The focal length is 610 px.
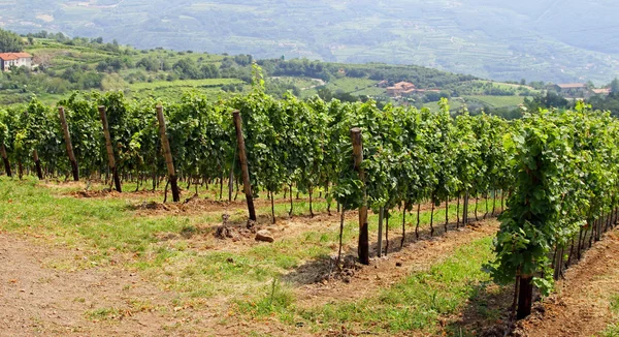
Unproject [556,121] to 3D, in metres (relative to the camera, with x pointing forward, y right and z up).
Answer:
(12.91, 5.27, 1.00)

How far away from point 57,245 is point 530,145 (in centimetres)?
1073

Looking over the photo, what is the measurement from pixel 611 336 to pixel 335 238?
306 inches

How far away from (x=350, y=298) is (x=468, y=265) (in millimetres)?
3984

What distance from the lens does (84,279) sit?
1252 cm

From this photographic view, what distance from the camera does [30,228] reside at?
601 inches

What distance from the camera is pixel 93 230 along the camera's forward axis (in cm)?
1573

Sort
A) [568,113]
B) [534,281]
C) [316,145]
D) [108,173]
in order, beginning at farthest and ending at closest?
[108,173] → [316,145] → [568,113] → [534,281]

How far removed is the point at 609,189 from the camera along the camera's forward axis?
51.4ft

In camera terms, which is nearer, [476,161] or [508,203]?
[508,203]

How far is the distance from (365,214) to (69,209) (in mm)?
8742

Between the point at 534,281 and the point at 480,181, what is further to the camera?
the point at 480,181

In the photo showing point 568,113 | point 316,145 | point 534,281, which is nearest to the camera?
point 534,281

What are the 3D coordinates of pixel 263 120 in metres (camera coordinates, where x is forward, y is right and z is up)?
(18.33, -1.39, 1.45)

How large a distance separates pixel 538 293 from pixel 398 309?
3348 millimetres

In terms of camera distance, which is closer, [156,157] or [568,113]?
[568,113]

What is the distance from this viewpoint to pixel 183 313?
11289 mm

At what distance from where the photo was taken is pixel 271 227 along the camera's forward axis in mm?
17547

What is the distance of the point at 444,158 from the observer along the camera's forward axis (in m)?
17.7

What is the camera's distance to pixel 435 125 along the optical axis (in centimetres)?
1838

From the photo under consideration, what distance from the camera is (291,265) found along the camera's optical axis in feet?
47.4

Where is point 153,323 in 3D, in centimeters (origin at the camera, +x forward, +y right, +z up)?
(1079, -279, -275)

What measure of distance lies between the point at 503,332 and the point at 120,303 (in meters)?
7.15
